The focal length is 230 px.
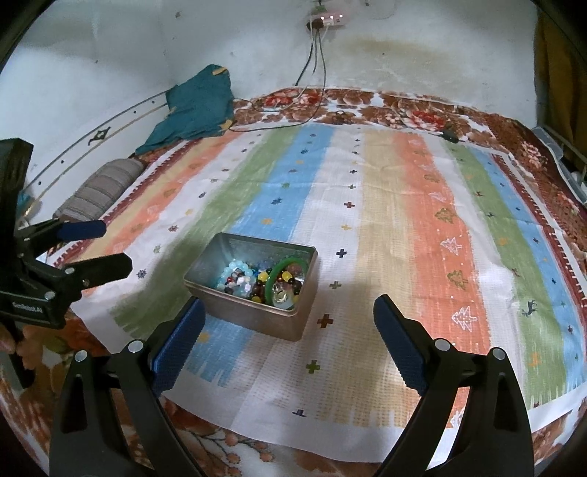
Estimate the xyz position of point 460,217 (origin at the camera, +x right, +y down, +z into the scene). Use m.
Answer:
(0.322, -0.043, 0.346)

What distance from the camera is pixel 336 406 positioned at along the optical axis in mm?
172

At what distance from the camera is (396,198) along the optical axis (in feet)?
1.300

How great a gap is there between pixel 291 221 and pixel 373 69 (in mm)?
895

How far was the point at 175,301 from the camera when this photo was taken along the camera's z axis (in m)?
0.289

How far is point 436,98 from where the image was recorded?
28.75 inches

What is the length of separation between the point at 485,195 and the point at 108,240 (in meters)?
0.928

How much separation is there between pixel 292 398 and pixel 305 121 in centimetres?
85.0

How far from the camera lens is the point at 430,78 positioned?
0.678 meters

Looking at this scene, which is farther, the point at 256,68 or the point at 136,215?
the point at 256,68

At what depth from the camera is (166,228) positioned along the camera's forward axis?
1.368ft

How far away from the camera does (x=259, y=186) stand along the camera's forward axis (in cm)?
48.5

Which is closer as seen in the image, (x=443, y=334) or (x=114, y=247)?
(x=443, y=334)

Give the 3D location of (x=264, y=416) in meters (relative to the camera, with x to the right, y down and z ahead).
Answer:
(-0.027, 0.168, 0.164)

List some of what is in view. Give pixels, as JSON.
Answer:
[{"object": "green bangle", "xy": [288, 270]}]

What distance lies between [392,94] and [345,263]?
0.900 metres

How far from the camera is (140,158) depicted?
0.758 meters

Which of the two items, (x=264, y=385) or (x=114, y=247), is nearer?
(x=264, y=385)
